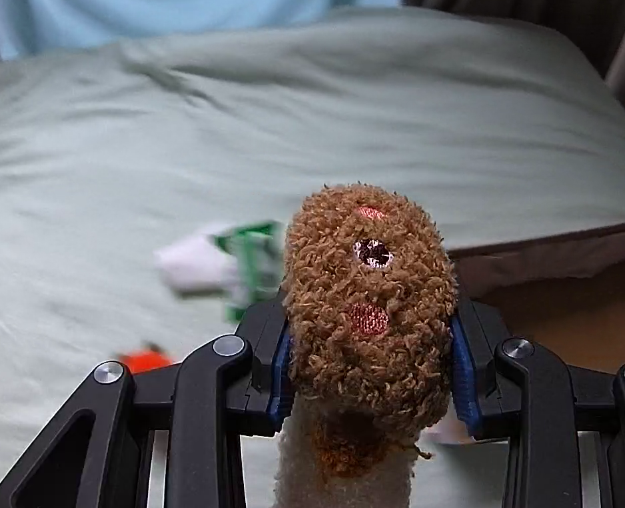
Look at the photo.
[request] What's the distance to the brown fuzzy sock at (x=368, y=286) from the camera position? A rough figure will do. Reply in plain English.
[reply] Measured from the camera, the brown fuzzy sock at (x=368, y=286) is 9 centimeters away.
[request] What's the distance to the point at (x=43, y=8) from the camera position? A rough figure will do. Reply in plain English.
[reply] Measured from the camera, the point at (x=43, y=8) is 78 centimeters away.
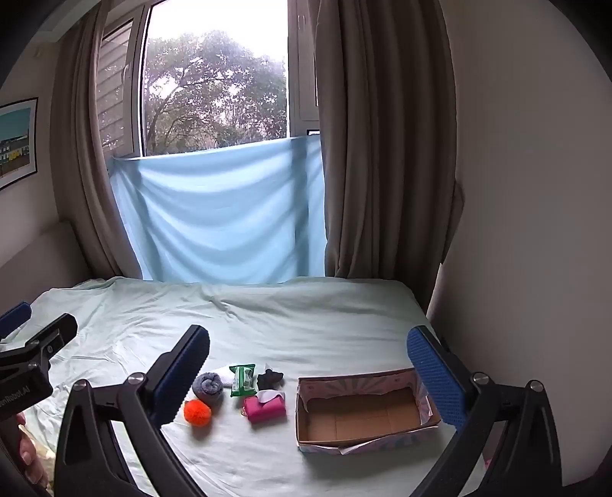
[request] What's the distance to the green tissue pack at (x=243, y=380) from the camera position? A rough figure will do. Reply in plain English.
[reply] Measured from the camera, the green tissue pack at (x=243, y=380) is 56 centimeters away.
[request] What's the distance to the grey rolled cloth at (x=209, y=386) from the camera position? A rough figure will do. Reply in plain English.
[reply] Measured from the camera, the grey rolled cloth at (x=209, y=386) is 51 centimeters away.
